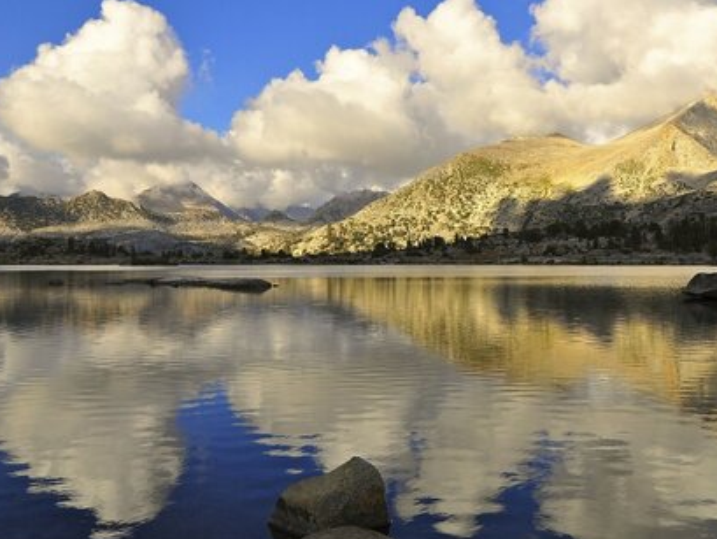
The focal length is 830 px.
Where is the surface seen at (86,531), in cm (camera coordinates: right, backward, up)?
(-639, -2031, -617)

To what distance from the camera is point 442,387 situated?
39.2m

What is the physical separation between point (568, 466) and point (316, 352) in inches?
1218

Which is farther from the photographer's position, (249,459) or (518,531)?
(249,459)

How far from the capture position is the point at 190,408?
3542 cm

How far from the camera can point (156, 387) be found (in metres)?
40.8

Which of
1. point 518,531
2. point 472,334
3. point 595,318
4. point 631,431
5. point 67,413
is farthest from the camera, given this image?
point 595,318

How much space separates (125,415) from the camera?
3428 centimetres

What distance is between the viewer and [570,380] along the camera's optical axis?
4075 centimetres

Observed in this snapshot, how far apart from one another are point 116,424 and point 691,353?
3492 centimetres

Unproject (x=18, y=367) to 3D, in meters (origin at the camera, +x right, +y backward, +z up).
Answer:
(-19.01, -48.17, -5.48)

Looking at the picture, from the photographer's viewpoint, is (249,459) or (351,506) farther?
(249,459)

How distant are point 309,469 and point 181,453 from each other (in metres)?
4.81

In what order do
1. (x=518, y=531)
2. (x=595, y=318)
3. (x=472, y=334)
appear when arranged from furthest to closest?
(x=595, y=318)
(x=472, y=334)
(x=518, y=531)

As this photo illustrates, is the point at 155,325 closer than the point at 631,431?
No

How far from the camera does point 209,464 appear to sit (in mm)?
26208

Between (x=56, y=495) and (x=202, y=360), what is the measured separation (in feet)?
89.3

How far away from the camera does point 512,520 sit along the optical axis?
2001 cm

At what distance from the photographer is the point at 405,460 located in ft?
86.0

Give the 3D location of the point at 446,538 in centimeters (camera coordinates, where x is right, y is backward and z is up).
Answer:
(202, -1902, -613)

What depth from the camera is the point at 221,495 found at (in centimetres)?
2277

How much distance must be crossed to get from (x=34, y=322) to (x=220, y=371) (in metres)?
39.5

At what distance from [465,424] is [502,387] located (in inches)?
328
